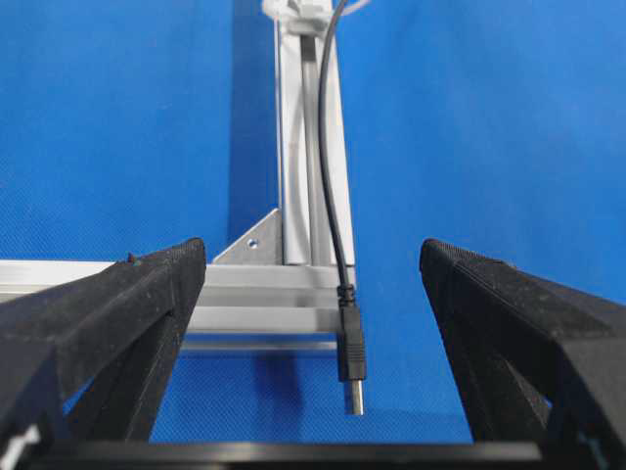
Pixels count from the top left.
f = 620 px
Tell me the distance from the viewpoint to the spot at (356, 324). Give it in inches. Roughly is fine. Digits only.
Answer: 9
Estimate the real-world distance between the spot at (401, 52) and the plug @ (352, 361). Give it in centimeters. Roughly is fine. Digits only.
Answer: 21
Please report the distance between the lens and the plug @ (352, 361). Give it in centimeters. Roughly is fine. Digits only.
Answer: 22
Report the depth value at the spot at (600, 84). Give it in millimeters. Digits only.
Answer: 375
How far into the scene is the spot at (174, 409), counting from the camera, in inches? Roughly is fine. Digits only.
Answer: 10
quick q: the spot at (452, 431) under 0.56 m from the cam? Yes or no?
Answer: Yes.
